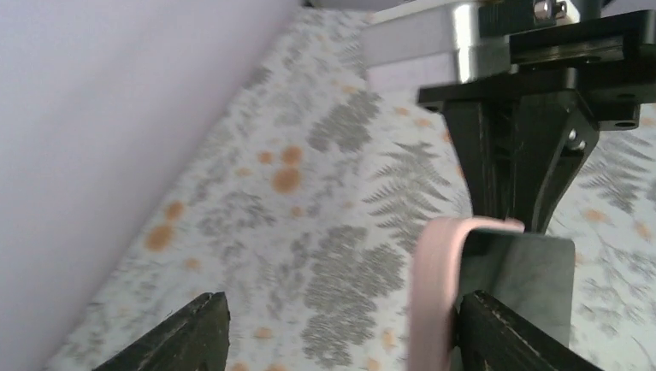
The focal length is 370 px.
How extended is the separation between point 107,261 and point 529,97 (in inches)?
19.88

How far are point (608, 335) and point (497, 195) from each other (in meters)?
0.270

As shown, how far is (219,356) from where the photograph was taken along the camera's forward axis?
3.56 inches

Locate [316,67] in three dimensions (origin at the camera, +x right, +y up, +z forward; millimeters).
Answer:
(-19, 195, 607)

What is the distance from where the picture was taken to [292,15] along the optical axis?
70.3 centimetres

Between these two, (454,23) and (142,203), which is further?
(142,203)

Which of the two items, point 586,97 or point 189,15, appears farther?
point 189,15

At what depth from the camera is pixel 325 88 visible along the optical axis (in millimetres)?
575

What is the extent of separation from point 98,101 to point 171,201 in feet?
0.524

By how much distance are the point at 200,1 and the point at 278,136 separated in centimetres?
21.2

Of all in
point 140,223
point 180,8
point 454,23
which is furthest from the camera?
point 140,223

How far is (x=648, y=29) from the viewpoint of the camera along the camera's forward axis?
12.6 cm

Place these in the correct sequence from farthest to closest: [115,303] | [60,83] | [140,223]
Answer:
[140,223] → [115,303] → [60,83]

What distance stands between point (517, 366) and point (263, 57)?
0.657m

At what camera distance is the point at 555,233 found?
1.257 ft

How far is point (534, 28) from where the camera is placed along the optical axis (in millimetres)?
113

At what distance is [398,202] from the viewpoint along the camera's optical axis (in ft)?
1.451

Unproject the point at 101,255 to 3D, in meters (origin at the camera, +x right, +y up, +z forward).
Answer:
(-0.281, -0.086, 0.463)

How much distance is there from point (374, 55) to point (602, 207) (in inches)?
15.30

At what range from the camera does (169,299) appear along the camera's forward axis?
17.13 inches

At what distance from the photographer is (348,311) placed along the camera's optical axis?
0.385 meters

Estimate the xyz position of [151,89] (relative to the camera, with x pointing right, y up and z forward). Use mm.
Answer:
(-222, 121, 468)

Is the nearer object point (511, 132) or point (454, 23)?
point (454, 23)
